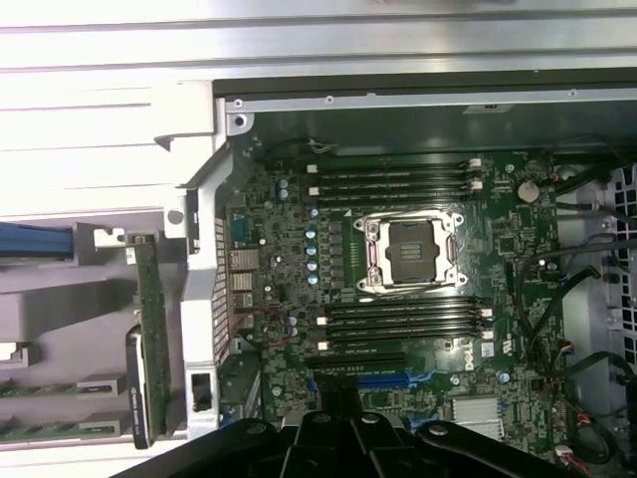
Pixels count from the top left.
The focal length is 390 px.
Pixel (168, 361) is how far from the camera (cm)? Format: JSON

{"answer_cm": 35.5}

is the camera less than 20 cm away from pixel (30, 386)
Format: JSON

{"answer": false}

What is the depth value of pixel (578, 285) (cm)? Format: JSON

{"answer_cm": 37.2}

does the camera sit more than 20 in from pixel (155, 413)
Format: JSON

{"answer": false}

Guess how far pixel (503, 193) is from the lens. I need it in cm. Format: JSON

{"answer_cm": 36.6}

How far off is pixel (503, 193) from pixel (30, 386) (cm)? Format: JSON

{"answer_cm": 47.7}

